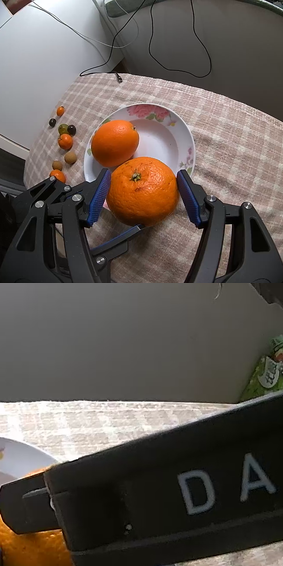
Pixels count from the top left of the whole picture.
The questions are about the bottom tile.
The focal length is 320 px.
1. Camera-to-point (124, 330) range? (in meters)
0.630
2. Tell me: point (216, 559) or point (115, 361), which is nearer the camera?
point (216, 559)
3. Measure the straight-line distance from point (161, 315) to point (115, 361). (in meters)
0.140
4. between point (57, 341) and point (33, 546) which is further from camera
point (57, 341)
